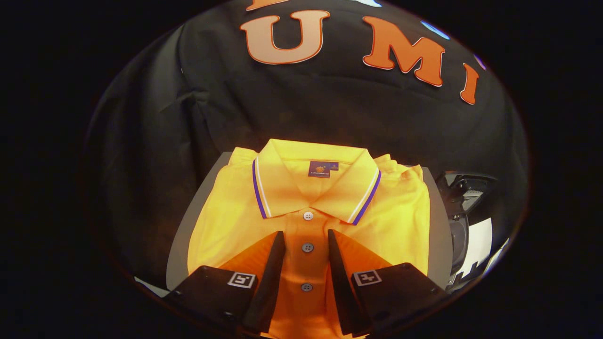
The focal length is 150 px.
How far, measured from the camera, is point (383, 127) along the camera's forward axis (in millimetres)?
606

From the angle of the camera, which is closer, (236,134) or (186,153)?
(186,153)

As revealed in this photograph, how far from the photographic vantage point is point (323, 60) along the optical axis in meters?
0.407

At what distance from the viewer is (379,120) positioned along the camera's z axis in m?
0.581

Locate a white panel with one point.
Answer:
(480,240)

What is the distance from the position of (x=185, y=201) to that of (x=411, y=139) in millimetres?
1275

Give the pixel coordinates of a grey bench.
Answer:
(181, 254)

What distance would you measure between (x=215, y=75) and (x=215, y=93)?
0.116 meters

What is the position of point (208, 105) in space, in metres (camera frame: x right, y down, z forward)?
(-0.474, -0.373, 0.557)

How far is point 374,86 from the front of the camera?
1.503ft

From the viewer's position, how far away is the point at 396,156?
72.5 cm

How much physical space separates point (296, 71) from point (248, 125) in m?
0.412

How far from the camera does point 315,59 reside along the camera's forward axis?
40.6 centimetres

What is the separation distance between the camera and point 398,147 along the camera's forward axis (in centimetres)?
67.2

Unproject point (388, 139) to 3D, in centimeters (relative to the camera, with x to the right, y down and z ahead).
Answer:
(40.5, -18.3, 65.0)

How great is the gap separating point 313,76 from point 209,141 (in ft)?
2.067

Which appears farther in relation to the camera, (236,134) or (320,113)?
(236,134)

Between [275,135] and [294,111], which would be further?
[275,135]

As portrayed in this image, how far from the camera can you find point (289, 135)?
727 millimetres
